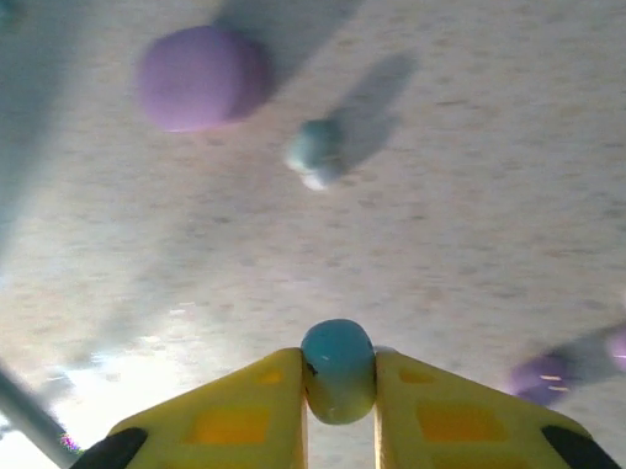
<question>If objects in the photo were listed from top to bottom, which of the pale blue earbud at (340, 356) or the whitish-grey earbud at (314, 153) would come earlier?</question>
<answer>The whitish-grey earbud</answer>
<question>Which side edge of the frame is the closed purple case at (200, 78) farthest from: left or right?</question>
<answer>Right</answer>
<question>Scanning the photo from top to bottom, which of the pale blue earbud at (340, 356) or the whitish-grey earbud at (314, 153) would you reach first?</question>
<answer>The whitish-grey earbud</answer>
